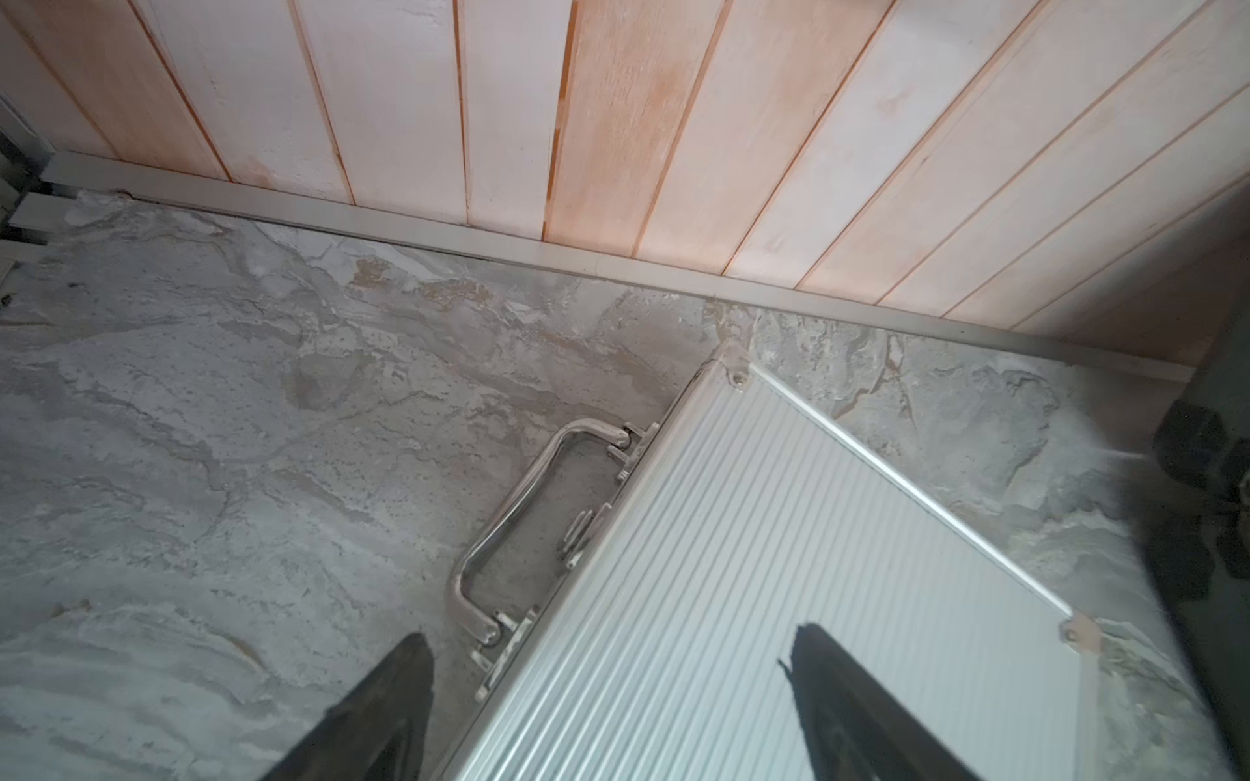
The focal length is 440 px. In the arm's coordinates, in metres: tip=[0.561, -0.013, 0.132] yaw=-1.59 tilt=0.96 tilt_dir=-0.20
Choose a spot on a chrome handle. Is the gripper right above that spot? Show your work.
Chrome handle: at (471, 616)
Where the gripper would land: (575, 643)
Error right in the picture ≈ -0.036 m
Error up in the picture ≈ 0.009 m
Picture right, in the arm's axes = (cos(yaw), sin(yaw)) = (cos(-1.59), sin(-1.59)) = (-0.019, -1.000)
Picture up, in the arm's axes = (-sin(yaw), cos(yaw)) = (1.000, -0.019)
Move = error right * picture right + error up * picture up = -0.036 * (-0.019, -1.000) + 0.009 * (1.000, -0.019) = (0.010, 0.036) m
Target = tip + move = (0.561, -0.013) + (0.010, 0.036) = (0.571, 0.023) m
Length of the move = sqrt(0.010^2 + 0.036^2) = 0.037 m
Lined up (within 0.02 m)? 0.037 >= 0.02, so no
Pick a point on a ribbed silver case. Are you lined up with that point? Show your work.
Ribbed silver case: at (765, 530)
Where the gripper would land: (575, 643)
Error right in the picture ≈ 0.072 m
Error up in the picture ≈ 0.036 m
Picture right, in the arm's axes = (cos(yaw), sin(yaw)) = (cos(-1.59), sin(-1.59)) = (-0.019, -1.000)
Picture up, in the arm's axes = (-sin(yaw), cos(yaw)) = (1.000, -0.019)
Move = error right * picture right + error up * picture up = 0.072 * (-0.019, -1.000) + 0.036 * (1.000, -0.019) = (0.035, -0.073) m
Target = tip + move = (0.561, -0.013) + (0.035, -0.073) = (0.596, -0.086) m
Length of the move = sqrt(0.035^2 + (-0.073)^2) = 0.081 m
Lined up (within 0.02 m)? 0.081 >= 0.02, so no
